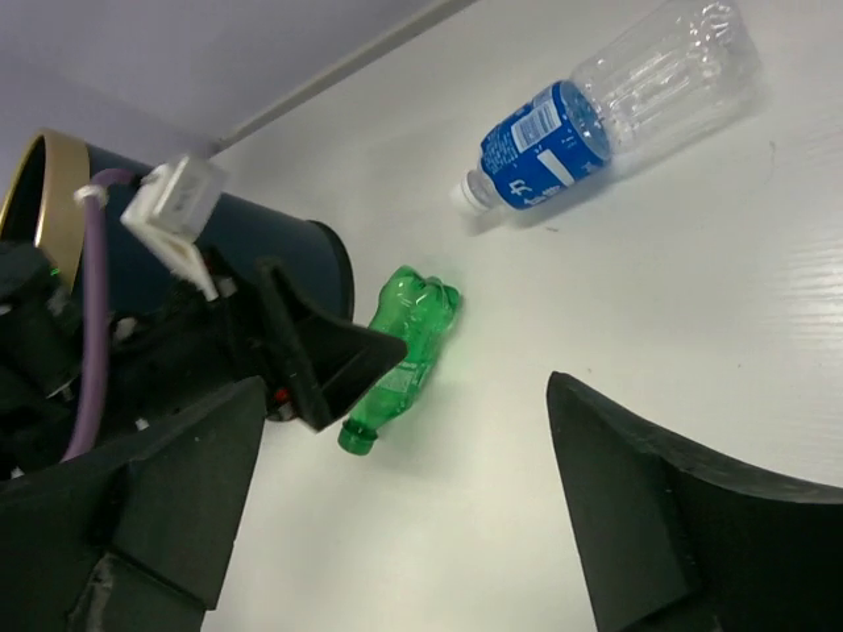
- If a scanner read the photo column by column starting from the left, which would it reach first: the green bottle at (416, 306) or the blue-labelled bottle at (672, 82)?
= the green bottle
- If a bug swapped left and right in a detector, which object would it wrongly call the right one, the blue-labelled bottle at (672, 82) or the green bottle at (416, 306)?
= the green bottle
